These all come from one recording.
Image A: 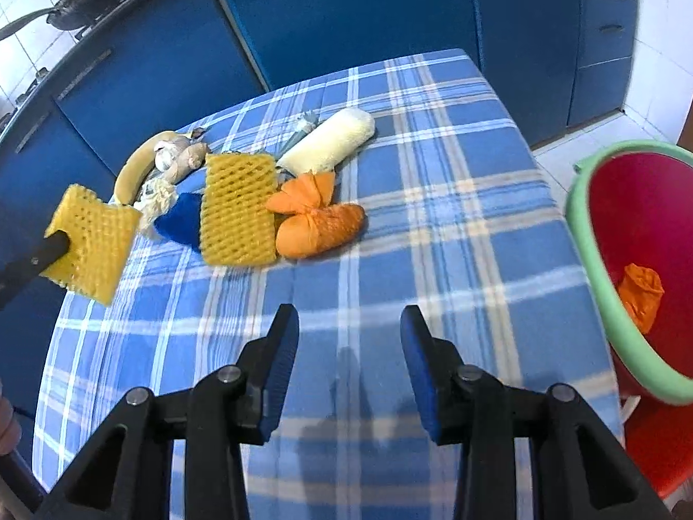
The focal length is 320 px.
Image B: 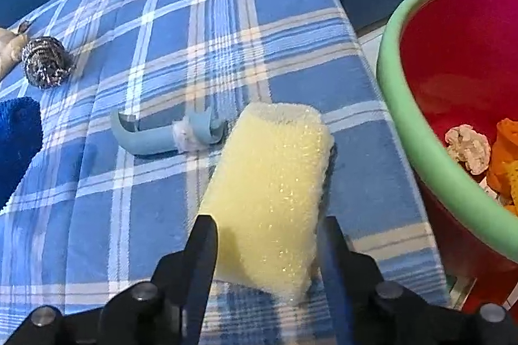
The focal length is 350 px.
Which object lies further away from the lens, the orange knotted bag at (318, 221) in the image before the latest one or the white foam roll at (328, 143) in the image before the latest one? The white foam roll
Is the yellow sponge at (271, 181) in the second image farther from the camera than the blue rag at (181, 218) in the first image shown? No
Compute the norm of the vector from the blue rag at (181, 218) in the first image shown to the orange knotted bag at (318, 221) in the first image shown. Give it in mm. Roughly 111 millimeters
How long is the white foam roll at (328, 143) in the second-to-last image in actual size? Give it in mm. Roughly 85 millimeters
